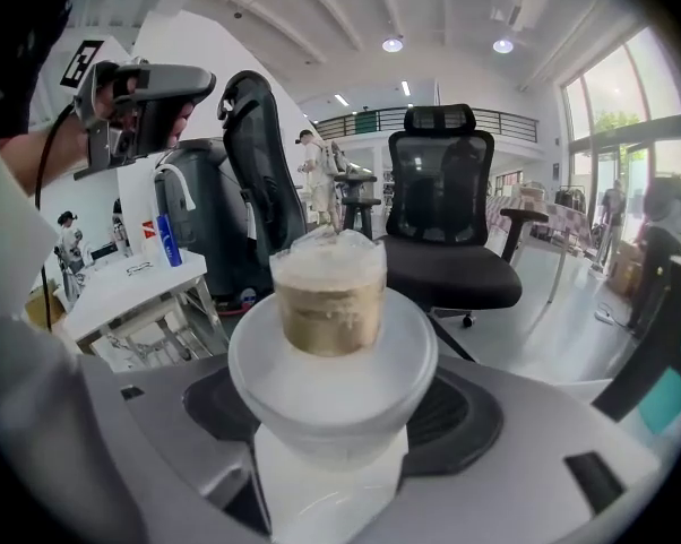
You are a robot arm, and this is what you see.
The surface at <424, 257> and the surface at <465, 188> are 45 cm apart.
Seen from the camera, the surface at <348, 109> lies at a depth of 441 cm.
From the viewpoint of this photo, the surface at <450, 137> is 60 cm away.
